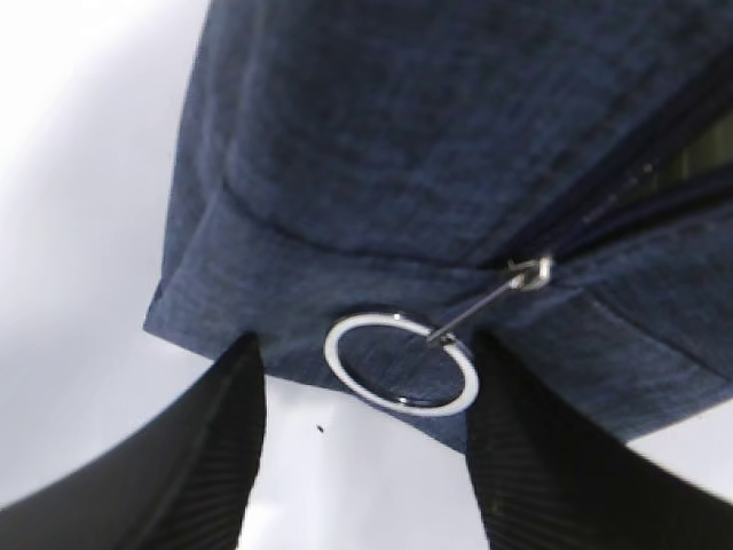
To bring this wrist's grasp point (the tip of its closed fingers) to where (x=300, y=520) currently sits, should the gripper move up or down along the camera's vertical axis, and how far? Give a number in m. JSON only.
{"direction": "down", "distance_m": 0.047}

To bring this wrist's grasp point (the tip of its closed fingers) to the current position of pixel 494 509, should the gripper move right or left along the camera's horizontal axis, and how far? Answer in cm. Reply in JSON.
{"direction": "right", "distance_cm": 2.3}

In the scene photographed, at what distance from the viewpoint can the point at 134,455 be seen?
75 millimetres

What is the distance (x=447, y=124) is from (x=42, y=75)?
193 mm

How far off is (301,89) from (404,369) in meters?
0.08

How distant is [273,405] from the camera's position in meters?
0.17

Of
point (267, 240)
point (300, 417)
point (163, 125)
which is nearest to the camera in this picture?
point (267, 240)

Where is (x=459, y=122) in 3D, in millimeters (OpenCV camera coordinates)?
(10, -14, 61)

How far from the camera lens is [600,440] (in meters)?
0.08

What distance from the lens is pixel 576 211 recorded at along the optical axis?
73 mm

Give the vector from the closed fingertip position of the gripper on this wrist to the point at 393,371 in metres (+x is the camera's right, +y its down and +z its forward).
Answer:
(0.007, 0.001, 0.006)

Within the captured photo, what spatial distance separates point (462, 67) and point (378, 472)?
0.443 ft

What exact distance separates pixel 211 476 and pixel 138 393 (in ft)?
0.29

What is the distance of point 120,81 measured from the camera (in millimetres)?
206

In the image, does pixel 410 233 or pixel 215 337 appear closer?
pixel 410 233

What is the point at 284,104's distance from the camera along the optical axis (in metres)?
0.06

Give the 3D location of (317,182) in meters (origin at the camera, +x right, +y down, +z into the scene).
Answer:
(-0.007, -0.009, 0.073)

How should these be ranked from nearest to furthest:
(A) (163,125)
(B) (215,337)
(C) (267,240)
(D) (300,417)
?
(C) (267,240), (B) (215,337), (D) (300,417), (A) (163,125)

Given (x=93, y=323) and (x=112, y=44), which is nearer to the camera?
(x=93, y=323)

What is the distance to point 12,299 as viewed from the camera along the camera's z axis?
0.539 feet

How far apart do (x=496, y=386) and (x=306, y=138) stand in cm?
5.5

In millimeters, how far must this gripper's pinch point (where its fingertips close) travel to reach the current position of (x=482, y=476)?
32

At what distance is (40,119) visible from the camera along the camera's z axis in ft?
0.63

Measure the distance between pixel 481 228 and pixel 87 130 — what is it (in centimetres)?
16.6

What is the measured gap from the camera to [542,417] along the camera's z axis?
85 millimetres

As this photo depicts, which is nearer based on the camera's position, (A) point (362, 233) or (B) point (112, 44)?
(A) point (362, 233)

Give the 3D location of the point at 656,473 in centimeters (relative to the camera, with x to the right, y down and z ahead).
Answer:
(3.6, 2.7, 7.1)
